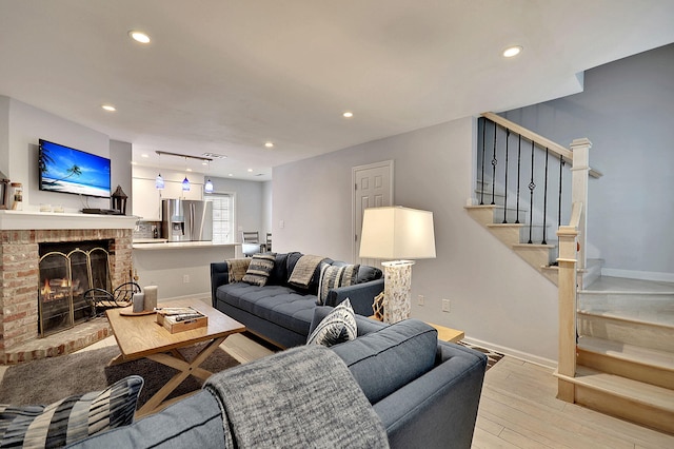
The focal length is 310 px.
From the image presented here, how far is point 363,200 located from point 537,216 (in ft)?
7.27

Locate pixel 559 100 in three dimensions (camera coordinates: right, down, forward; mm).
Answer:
(2707, -1504, 3719)

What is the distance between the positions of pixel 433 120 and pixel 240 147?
2.84 metres

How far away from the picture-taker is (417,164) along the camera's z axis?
12.3 ft

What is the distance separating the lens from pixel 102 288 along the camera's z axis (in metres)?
3.93

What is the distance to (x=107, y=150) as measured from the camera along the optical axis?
4.21m

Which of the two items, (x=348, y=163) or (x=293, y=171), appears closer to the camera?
(x=348, y=163)

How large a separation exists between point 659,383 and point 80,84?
5.01 metres

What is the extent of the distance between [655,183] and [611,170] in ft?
1.30

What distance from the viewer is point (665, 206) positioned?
314 cm

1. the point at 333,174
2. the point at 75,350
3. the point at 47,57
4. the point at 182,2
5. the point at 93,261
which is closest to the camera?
the point at 182,2

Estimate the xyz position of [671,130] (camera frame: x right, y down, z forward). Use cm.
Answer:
(339, -96, 310)

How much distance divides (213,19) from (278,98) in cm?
113

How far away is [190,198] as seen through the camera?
706cm

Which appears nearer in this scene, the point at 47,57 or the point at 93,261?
the point at 47,57

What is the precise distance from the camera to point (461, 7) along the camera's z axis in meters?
1.67

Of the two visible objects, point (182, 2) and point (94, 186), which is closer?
point (182, 2)

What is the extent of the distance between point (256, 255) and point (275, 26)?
280 centimetres

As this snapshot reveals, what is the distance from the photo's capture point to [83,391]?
2.34 m

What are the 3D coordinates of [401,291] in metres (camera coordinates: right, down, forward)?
(0.42, 0.44, 1.99)

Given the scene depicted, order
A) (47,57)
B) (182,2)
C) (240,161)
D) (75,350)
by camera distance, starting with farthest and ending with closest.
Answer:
(240,161)
(75,350)
(47,57)
(182,2)

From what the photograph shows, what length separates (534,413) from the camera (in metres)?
2.10

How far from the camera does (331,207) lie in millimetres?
4906
